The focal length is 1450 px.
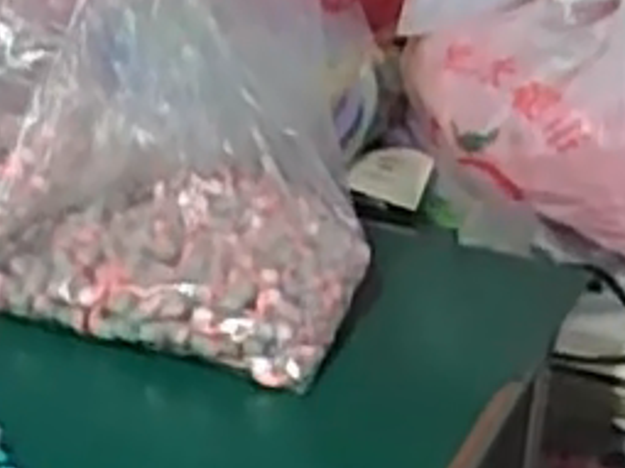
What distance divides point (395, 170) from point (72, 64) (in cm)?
27.9

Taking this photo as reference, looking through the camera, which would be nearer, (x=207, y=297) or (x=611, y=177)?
(x=207, y=297)

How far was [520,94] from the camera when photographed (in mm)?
878

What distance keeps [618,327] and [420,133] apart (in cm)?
17.8

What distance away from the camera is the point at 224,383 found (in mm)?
687

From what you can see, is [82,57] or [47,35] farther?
[47,35]

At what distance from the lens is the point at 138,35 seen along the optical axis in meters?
0.76

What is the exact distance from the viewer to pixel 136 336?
0.70m

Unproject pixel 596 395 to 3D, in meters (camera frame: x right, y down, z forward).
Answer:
(0.169, 0.096, 0.865)

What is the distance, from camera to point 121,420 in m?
0.69

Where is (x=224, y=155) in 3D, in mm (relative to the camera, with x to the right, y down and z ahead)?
(-48, -43, 789)

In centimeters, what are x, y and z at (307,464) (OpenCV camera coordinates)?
(-0.2, 10.8, 68.0)

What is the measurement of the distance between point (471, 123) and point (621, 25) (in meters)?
0.11

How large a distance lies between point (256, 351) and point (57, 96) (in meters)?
0.17

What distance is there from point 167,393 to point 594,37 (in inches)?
14.28

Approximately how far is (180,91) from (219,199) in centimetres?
6.2

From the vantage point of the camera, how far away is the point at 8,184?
726 mm

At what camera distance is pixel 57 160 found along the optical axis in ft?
2.42

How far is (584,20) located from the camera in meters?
0.90

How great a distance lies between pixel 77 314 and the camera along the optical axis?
2.322 feet

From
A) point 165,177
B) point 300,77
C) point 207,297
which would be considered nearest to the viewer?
point 207,297

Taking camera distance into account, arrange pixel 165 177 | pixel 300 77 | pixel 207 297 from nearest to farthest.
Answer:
pixel 207 297, pixel 165 177, pixel 300 77

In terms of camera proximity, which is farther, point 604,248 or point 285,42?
point 604,248
